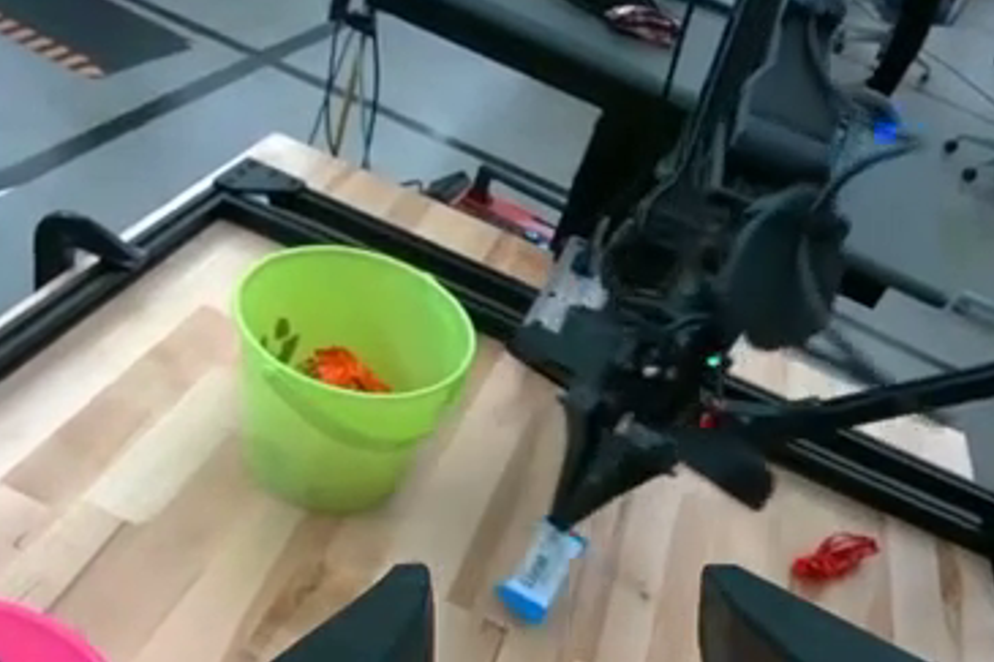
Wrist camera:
How much distance separates the camera from the slim blue-and-white candy bar?
540 mm
